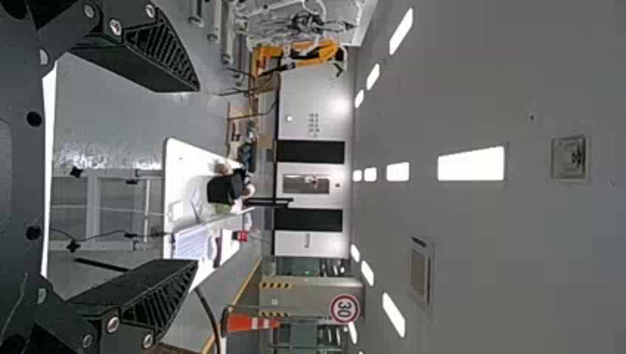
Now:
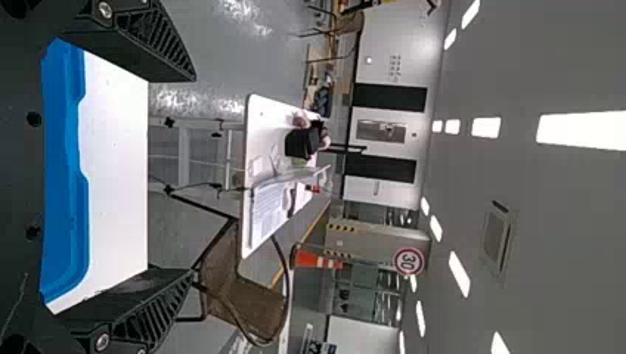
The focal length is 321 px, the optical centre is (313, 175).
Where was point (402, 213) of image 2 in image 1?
[334, 263]
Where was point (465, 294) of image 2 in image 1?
[402, 334]
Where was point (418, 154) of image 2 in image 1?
[343, 203]
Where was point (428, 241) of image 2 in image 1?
[362, 287]
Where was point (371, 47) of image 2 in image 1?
[290, 106]
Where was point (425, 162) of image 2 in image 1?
[351, 211]
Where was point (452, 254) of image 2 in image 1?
[385, 296]
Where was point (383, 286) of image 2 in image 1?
[324, 344]
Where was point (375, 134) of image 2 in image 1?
[301, 187]
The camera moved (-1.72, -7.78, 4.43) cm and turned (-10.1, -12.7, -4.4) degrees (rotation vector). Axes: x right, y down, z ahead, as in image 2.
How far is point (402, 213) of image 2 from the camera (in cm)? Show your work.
Same point in image 1: (334, 263)
Lens distortion: small
Corrected for the turn = (334, 263) rotated by (10.1, 12.7, 4.4) degrees = (401, 210)
Parallax in y = 210 - 213 = -3 px, too small to triangulate
Depth ≈ 929.3 cm
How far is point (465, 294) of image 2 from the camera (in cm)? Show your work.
Same point in image 1: (402, 334)
Lens distortion: small
Corrected for the turn = (402, 334) rotated by (10.1, 12.7, 4.4) degrees = (464, 287)
Parallax in y = 287 - 294 = -7 px, too small to triangulate
Depth ≈ 473.6 cm
